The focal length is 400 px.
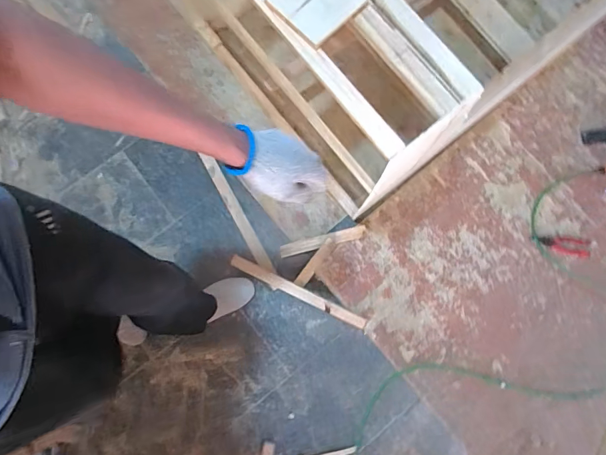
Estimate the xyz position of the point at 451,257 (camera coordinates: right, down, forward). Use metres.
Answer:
(0.459, 0.094, 1.206)

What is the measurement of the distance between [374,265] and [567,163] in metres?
0.703

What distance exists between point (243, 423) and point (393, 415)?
43.9 cm

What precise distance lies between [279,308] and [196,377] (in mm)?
313

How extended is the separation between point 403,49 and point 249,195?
2.262 feet

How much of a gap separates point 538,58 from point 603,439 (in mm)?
1115

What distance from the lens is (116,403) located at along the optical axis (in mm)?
1184

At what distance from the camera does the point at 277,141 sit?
0.507 meters

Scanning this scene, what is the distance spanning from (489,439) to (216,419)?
2.614ft

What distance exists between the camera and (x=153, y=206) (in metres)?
1.273

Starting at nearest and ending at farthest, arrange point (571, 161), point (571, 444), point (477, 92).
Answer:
point (477, 92), point (571, 444), point (571, 161)

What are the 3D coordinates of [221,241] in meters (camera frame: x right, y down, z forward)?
(-0.247, 0.042, 1.242)

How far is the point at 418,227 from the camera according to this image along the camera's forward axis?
121.2 cm

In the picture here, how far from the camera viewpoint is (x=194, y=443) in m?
1.171

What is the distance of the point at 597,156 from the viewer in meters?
1.211

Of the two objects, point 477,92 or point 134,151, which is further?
point 134,151

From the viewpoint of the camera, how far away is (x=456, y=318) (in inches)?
46.41

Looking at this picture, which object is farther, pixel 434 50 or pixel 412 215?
pixel 412 215

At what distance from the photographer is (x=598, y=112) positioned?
4.042ft

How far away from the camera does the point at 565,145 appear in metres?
1.229

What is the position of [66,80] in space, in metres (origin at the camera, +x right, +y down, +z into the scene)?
(-0.212, -0.132, 0.375)

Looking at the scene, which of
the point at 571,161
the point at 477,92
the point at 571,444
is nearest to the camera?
the point at 477,92

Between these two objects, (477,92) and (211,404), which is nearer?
(477,92)
